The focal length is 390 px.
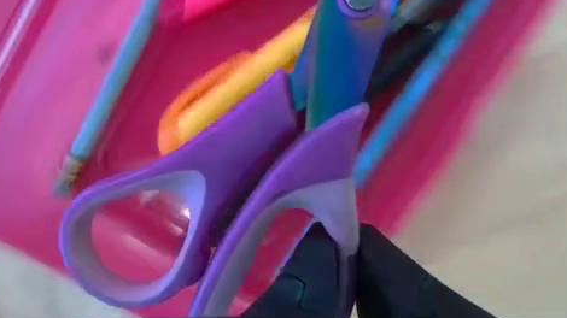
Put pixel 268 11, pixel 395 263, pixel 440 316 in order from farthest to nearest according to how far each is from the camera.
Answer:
1. pixel 268 11
2. pixel 395 263
3. pixel 440 316

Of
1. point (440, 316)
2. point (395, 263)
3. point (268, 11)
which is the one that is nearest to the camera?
point (440, 316)

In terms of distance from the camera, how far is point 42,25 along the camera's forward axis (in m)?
0.169

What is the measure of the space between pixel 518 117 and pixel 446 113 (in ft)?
0.107

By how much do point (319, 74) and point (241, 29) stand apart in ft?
0.279

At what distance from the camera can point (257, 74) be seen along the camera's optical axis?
0.483ft

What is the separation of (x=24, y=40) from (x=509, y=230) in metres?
0.224

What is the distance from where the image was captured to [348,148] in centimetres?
8.6

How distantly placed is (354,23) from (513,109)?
11.7 centimetres

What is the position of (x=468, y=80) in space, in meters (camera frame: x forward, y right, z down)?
(0.163, 0.080, -0.034)

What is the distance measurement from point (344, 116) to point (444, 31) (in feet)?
0.315

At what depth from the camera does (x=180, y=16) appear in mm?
160

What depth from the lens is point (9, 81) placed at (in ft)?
0.563

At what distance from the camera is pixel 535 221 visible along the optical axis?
0.553 feet

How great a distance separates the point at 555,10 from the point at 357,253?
14.8 centimetres

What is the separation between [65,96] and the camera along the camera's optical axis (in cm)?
16.9

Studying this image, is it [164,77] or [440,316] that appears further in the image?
[164,77]

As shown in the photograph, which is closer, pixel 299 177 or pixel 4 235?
pixel 299 177

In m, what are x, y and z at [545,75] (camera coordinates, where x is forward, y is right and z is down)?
(0.162, 0.115, -0.037)

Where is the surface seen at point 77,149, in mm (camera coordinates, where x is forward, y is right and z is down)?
(166, -83, -3)

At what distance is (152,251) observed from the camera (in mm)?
173

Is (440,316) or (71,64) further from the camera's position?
(71,64)

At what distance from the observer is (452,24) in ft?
0.503
